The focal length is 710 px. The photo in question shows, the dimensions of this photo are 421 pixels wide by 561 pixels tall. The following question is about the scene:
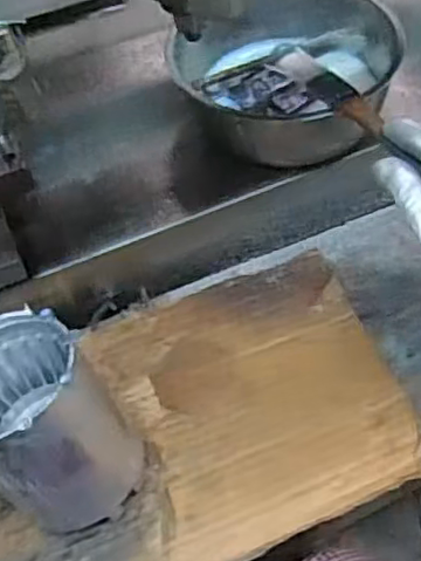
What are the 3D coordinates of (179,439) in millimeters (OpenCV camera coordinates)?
(-21, 113, 513)

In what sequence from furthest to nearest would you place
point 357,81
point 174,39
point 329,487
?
point 357,81 → point 174,39 → point 329,487

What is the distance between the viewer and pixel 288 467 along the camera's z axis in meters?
0.490

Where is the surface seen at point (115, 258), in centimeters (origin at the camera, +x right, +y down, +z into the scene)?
(-7.5, -1.8, 58.7)

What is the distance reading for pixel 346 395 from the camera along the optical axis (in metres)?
0.512

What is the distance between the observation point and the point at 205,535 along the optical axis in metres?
0.470

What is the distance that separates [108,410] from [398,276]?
256 millimetres

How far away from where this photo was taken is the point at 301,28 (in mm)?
631

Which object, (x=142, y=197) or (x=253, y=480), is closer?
(x=253, y=480)

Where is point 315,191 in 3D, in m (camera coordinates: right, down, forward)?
(0.091, -0.077, 0.610)

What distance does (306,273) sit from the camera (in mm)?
586

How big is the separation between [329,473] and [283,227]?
23.3 centimetres

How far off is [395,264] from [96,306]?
25.3 centimetres

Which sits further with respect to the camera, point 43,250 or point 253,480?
point 43,250

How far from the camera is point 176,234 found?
1.939 feet

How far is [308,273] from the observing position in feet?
1.921

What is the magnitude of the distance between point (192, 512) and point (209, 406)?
0.079m

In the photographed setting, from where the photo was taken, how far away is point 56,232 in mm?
592

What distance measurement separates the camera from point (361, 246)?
0.600 meters

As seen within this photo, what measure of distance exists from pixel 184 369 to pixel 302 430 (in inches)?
4.10

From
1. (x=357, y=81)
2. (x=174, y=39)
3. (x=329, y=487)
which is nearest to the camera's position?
(x=329, y=487)

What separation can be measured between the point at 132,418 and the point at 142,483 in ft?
0.164

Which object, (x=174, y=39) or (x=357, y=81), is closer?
(x=174, y=39)
